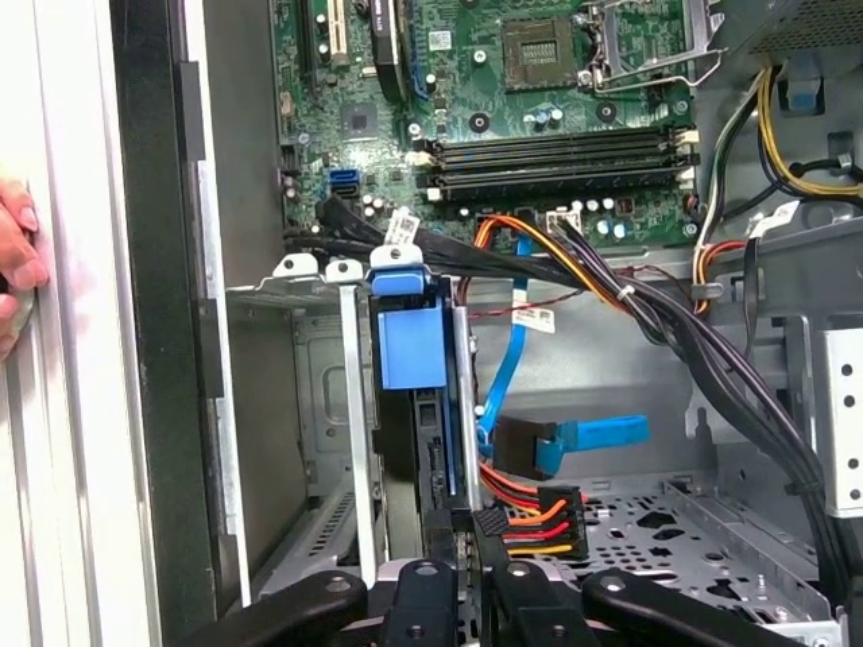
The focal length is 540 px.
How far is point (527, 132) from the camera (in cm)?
31.6
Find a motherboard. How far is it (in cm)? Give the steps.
Location: (456, 111)
Endpoints: (281, 124), (691, 124)
Apparent size = 691 − 281 = 410 px
Real size ≈ 24.3 cm
Depth = focal length × real size ÷ apparent size = 540 × 24.3 ÷ 410 = 32.0 cm
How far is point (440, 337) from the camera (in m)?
0.179
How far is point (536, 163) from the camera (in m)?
0.308
